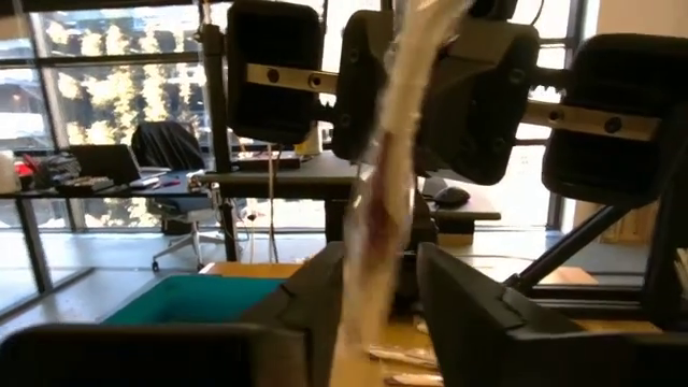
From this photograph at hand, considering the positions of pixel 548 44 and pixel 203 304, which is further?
pixel 548 44

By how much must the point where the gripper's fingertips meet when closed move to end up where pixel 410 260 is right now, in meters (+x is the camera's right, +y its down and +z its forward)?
(0.082, 0.074, 0.401)

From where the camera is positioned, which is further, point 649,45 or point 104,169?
point 104,169

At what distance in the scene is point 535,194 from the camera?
10.442 ft

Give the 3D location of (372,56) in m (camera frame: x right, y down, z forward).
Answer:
(0.010, -0.054, 0.132)

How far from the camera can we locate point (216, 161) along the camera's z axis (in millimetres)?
993

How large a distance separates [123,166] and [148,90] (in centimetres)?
130.4

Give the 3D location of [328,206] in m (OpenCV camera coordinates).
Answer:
(-0.049, 0.026, 0.910)

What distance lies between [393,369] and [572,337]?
0.419 metres

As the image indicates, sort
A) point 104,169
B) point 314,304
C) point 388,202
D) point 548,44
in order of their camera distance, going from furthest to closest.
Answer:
point 548,44
point 104,169
point 388,202
point 314,304

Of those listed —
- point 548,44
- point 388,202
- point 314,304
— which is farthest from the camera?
point 548,44

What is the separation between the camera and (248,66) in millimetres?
164

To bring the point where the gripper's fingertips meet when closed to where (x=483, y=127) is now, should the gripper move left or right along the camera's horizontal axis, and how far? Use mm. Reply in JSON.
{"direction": "right", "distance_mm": 42}

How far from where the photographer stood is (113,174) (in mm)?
2063

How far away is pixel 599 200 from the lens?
0.463 feet

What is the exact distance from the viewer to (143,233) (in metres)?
3.409

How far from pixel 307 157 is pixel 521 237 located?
2623 mm

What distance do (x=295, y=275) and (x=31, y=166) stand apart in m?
2.513

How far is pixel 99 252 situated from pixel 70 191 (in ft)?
4.822

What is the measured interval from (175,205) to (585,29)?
11.141 feet

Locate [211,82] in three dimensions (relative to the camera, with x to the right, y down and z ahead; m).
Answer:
(-0.354, -0.299, 0.902)

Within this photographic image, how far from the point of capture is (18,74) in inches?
117.09

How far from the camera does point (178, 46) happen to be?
294.4cm

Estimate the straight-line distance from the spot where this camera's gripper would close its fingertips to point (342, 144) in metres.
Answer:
0.058

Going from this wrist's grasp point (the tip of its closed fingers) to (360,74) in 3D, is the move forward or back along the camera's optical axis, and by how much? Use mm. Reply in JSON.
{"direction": "forward", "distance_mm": 29}

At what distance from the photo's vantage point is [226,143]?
981 millimetres
